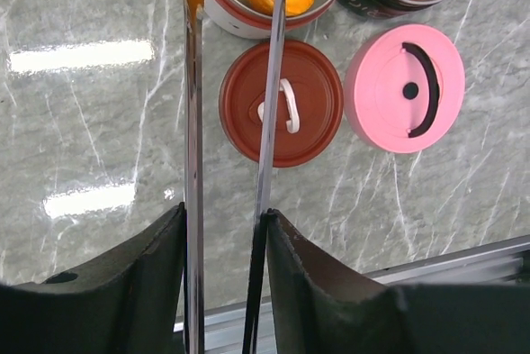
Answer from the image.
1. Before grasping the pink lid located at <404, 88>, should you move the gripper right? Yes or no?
Yes
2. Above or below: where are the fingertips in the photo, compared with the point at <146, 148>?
In the photo, the fingertips are below the point at <146, 148>.
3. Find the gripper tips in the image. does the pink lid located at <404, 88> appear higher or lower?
The pink lid located at <404, 88> is higher in the image.
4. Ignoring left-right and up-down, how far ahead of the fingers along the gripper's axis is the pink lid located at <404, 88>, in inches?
About 7.8 in, forward only.
